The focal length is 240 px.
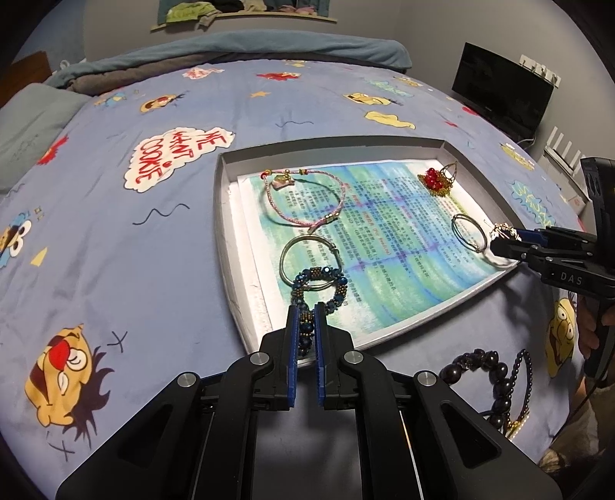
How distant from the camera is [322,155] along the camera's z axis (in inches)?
9.35

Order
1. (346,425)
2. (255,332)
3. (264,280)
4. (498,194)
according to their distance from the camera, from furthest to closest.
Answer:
(498,194)
(264,280)
(255,332)
(346,425)

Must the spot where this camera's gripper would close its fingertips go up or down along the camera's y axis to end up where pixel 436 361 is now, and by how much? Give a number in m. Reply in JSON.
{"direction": "down", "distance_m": 0.037}

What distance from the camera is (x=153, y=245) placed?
0.17 meters

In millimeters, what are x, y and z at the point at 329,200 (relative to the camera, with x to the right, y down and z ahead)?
(20, -49, 215)

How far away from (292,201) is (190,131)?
0.735ft

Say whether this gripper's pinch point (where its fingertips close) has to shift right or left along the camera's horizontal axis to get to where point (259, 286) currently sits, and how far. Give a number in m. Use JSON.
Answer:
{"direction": "left", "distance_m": 0.033}

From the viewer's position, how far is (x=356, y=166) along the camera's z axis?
25.3 centimetres

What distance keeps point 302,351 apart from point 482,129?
2.608ft

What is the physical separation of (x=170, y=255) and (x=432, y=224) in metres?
0.24

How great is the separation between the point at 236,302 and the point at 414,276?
13.3 cm

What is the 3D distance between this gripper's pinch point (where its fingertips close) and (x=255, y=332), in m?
0.04

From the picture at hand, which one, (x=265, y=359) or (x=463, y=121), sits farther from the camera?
(x=463, y=121)

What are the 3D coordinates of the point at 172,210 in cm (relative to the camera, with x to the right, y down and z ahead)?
(-12.6, -4.1, 19.3)

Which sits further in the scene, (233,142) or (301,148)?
(233,142)

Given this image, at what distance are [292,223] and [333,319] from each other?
87 mm

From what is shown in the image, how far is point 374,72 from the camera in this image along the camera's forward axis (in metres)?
0.75

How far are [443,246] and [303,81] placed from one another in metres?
0.56

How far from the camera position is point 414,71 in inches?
58.63

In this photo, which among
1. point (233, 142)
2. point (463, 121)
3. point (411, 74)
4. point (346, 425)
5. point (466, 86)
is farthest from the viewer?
point (411, 74)

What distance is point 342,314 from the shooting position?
0.496ft

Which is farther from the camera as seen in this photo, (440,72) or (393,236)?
(440,72)

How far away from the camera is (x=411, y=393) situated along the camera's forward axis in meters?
0.06

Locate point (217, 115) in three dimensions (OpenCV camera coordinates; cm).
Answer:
(-15.4, -23.7, 33.3)

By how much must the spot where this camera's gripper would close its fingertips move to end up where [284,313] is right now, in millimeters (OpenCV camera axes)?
(-14, 3, 17)

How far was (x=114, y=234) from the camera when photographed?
6.65 inches

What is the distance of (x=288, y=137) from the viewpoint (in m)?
0.29
